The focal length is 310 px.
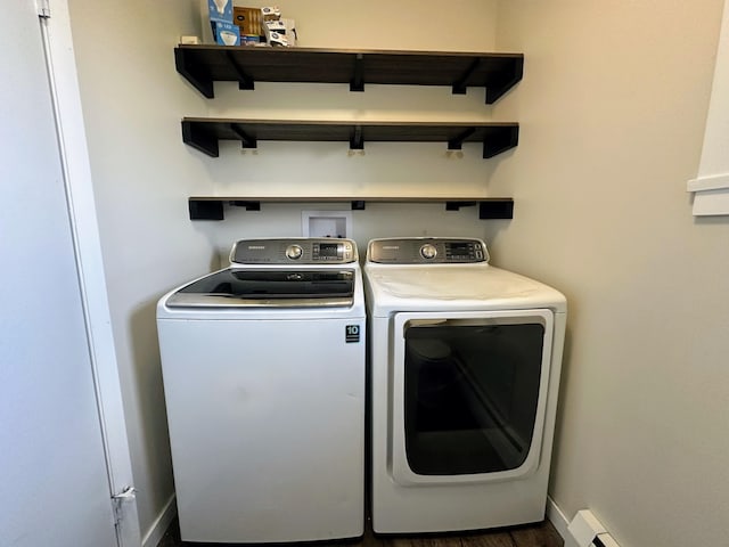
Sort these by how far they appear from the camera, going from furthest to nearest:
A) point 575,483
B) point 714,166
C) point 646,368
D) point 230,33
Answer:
point 230,33 → point 575,483 → point 646,368 → point 714,166

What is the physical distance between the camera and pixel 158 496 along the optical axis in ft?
3.92

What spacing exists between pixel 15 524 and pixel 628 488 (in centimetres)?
159

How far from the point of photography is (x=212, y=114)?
67.6 inches

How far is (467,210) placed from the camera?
191 centimetres

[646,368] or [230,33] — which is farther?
[230,33]

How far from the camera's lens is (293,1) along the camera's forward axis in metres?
1.66

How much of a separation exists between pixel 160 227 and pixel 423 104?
4.94 ft

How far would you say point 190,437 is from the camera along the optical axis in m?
1.06

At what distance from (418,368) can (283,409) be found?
48 centimetres

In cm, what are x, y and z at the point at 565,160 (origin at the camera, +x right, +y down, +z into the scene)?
(75, -42, 116)

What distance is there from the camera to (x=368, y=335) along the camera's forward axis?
1176 millimetres

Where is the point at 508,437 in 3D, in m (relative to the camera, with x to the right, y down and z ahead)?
(0.54, 0.61, 1.16)

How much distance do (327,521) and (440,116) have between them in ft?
6.66

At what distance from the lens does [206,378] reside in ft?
3.37

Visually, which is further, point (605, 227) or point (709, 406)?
point (605, 227)

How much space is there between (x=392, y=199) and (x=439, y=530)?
145 cm

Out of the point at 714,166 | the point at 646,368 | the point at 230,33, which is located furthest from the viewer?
the point at 230,33

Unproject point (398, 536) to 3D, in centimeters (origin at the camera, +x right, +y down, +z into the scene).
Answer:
(13, 103, 121)

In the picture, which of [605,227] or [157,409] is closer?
[605,227]

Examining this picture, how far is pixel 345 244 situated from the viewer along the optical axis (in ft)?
5.34

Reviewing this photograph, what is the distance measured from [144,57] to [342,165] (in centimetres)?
97

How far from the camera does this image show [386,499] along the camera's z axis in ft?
3.82
